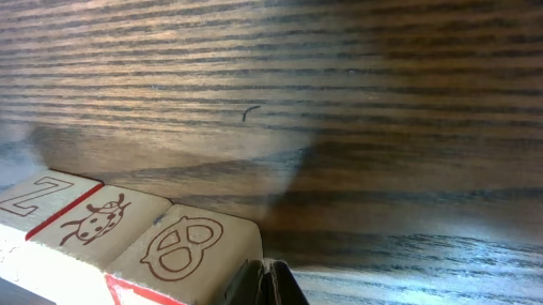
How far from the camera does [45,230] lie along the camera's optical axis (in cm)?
9.8

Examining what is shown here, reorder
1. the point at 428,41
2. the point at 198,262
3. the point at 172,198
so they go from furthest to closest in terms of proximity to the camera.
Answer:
the point at 172,198 > the point at 198,262 > the point at 428,41

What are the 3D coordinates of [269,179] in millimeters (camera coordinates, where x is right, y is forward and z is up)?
(0, 89, -7)

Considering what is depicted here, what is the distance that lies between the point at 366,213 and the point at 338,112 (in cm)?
2.6

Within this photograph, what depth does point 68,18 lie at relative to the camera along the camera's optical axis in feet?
0.299

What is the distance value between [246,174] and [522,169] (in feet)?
0.195

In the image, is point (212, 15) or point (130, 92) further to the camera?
point (130, 92)

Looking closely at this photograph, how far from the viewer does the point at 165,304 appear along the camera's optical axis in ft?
0.261

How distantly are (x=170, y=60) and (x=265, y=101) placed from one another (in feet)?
0.086

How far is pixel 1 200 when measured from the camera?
11.1 cm

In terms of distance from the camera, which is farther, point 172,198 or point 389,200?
point 172,198

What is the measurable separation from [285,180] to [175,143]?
3.3 centimetres

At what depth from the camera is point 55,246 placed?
92mm

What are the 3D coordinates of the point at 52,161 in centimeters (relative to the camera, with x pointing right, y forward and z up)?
(-8.1, 12.6, -0.3)

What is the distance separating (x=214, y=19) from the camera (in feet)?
0.244

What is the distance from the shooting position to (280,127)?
0.081m

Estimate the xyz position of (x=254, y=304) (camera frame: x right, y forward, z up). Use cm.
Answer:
(-0.3, 6.9, -3.0)

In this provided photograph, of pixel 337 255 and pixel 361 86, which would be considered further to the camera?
pixel 337 255

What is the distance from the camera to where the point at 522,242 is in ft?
0.230

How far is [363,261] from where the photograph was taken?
89 mm

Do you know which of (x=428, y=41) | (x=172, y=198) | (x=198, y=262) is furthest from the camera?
(x=172, y=198)

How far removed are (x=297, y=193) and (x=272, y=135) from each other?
0.054 feet
